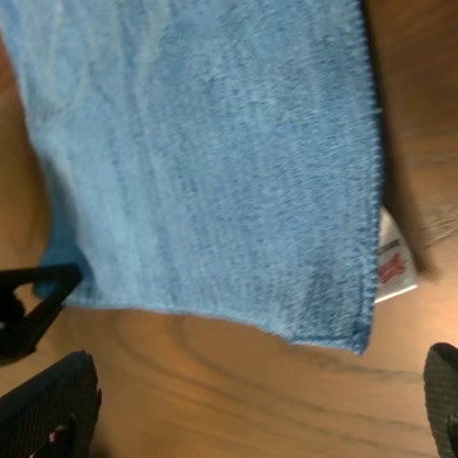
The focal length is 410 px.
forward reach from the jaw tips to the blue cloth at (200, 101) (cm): 13.1
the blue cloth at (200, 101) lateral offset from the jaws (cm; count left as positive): 2.5
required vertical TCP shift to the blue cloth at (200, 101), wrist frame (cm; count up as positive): 4.4
